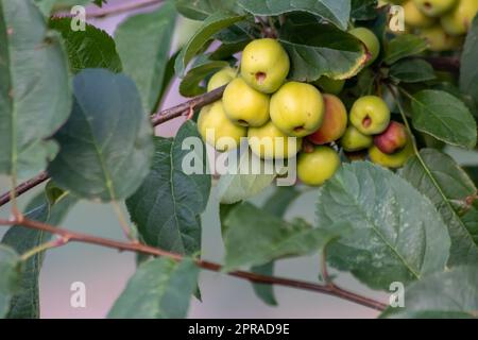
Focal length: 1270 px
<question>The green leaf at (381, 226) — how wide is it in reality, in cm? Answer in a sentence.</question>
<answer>The green leaf at (381, 226) measures 5.4 centimetres across.</answer>
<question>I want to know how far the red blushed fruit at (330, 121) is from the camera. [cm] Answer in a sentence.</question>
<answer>The red blushed fruit at (330, 121) appears at a camera distance of 71.1 centimetres.</answer>
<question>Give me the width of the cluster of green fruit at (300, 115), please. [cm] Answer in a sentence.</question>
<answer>In reality, the cluster of green fruit at (300, 115) is 11.6 centimetres wide.</answer>
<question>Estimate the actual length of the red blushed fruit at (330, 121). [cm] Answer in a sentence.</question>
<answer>The estimate for the length of the red blushed fruit at (330, 121) is 2.7 centimetres.</answer>
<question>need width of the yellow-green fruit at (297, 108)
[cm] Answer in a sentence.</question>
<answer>A grasp on the yellow-green fruit at (297, 108) requires a jaw opening of about 2.9 centimetres.</answer>
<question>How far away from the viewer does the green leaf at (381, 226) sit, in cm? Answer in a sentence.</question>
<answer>By my estimate, the green leaf at (381, 226) is 64.8 centimetres from the camera.</answer>
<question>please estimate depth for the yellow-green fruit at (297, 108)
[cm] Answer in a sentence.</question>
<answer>From the viewpoint of this photo, the yellow-green fruit at (297, 108) is 67.8 centimetres away.</answer>
